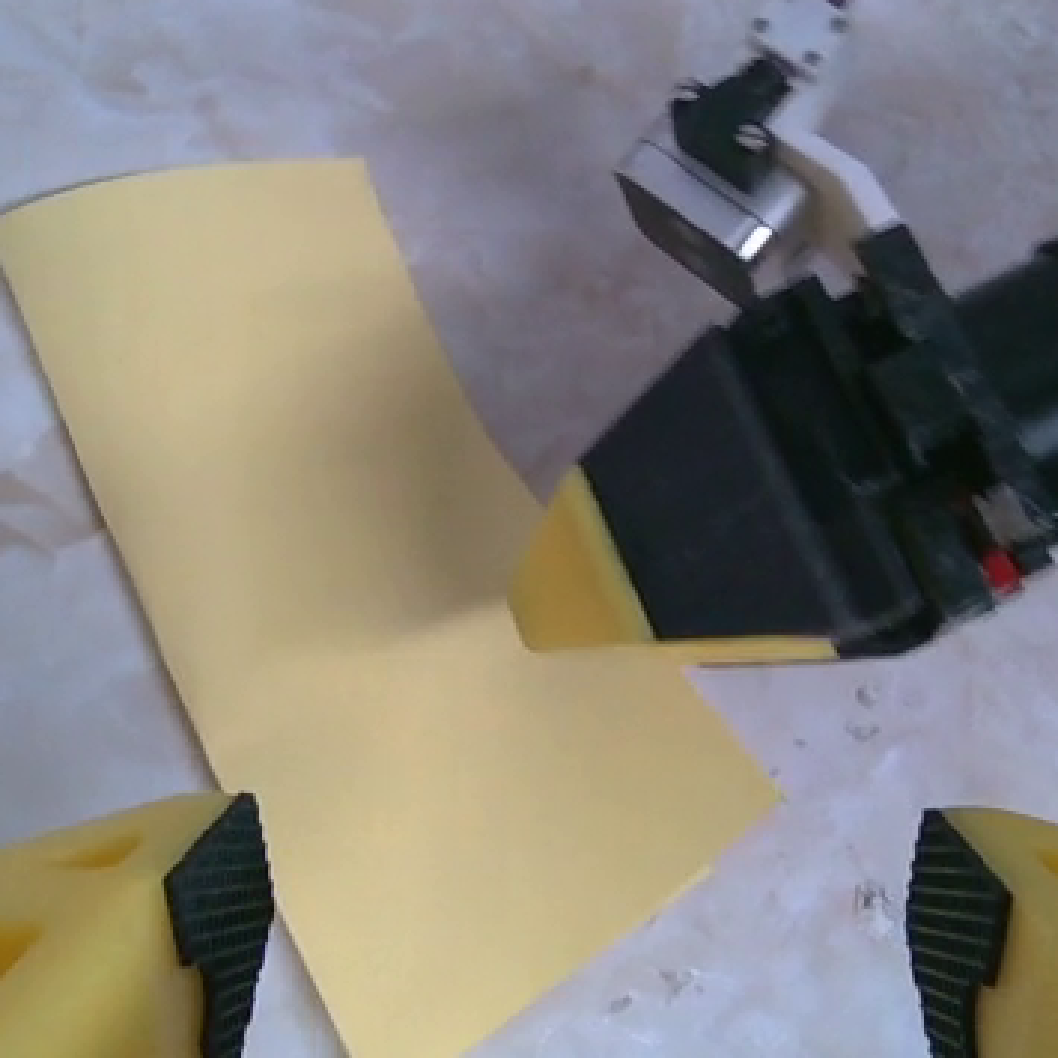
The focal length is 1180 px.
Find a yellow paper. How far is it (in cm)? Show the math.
Position in the image: (487, 806)
Edge pixels: (203, 170), (580, 964)
Apparent span = √((580 - 203)² + (964 - 170)²) = 879 px
Real span ≈ 20.8 cm
Depth = focal length × real span / apparent span = 1180 × 20.8 / 879 = 27.9 cm
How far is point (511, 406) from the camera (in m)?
0.31
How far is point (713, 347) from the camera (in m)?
0.21
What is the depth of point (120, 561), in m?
0.24
